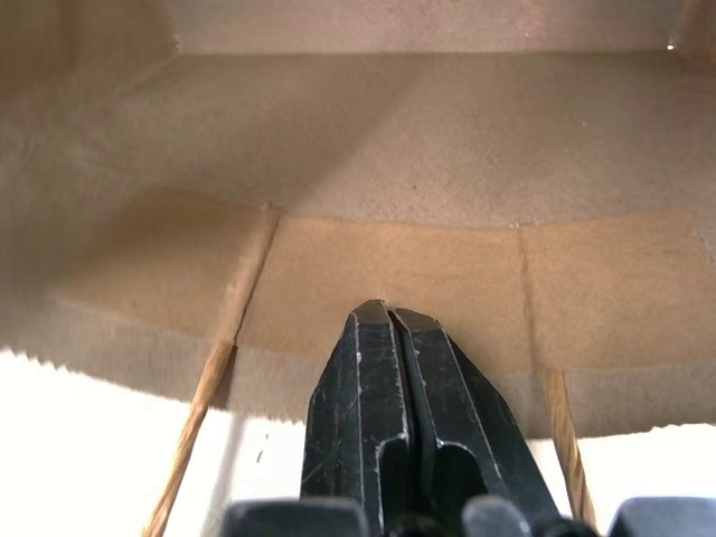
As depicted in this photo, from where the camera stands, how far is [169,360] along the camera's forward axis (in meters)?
0.109

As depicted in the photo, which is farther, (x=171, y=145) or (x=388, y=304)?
(x=171, y=145)

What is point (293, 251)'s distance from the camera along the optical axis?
0.126m

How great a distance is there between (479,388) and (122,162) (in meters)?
0.140

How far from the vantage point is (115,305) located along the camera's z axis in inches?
4.54

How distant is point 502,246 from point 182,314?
0.282ft

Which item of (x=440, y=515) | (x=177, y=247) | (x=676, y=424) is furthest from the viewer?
(x=177, y=247)

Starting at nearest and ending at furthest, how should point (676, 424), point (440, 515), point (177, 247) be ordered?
point (440, 515), point (676, 424), point (177, 247)

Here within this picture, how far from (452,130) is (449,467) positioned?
0.382ft

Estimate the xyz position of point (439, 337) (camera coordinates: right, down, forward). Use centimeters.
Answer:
(1.5, 1.2, 7.6)

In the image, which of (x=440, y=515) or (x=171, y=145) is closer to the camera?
(x=440, y=515)

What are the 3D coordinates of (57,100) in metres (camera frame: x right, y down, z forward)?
(-0.101, -0.058, 0.149)

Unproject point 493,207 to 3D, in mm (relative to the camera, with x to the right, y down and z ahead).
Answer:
(41, -18, 127)

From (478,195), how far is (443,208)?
11 mm

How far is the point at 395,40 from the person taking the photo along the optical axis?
17.3 cm

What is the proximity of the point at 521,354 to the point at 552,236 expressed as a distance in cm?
3.8

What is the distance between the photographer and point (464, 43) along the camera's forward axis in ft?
0.555

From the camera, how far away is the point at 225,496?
0.099m

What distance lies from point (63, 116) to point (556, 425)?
175 mm

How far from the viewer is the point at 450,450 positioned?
6.0 centimetres

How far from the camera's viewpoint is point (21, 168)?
0.134 m

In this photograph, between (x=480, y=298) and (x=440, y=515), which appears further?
(x=480, y=298)

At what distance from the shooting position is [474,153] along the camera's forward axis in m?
0.140
